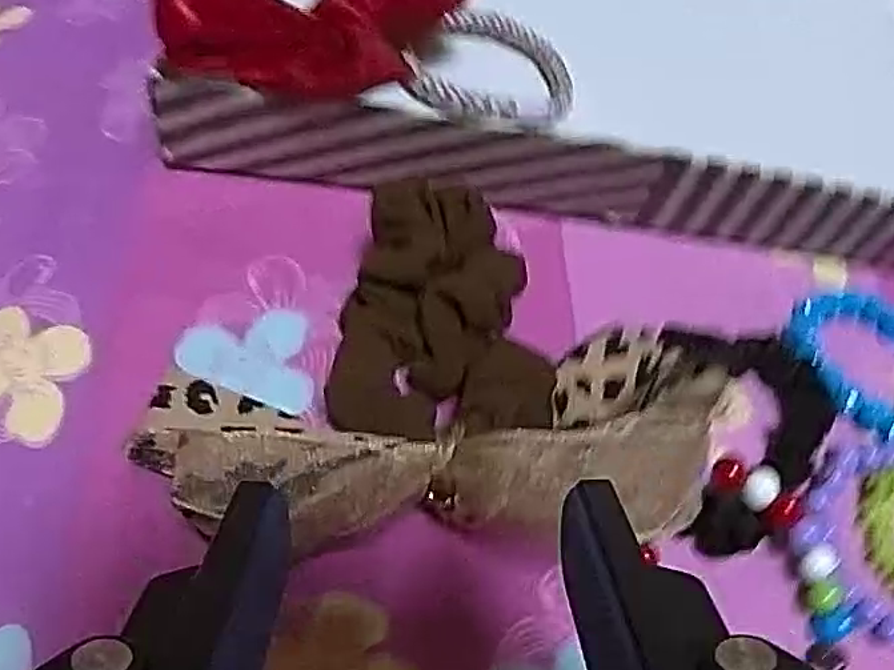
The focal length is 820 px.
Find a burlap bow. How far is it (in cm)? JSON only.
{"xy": [482, 477], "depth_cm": 16.9}
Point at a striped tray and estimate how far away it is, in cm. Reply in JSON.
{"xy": [853, 116], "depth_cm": 30.0}
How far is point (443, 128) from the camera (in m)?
0.218
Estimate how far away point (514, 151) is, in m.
0.223
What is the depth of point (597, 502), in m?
0.107
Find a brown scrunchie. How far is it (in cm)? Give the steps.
Location: (431, 303)
Endpoints: (439, 402), (450, 186)
Size in the image = sqrt((450 - 439)^2 + (402 - 186)^2) = 216 px
True size ≈ 5.5 cm
Depth = focal length * true size / size in the image = 820 * 5.5 / 216 = 20.9 cm
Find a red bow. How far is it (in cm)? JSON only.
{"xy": [216, 25], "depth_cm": 20.8}
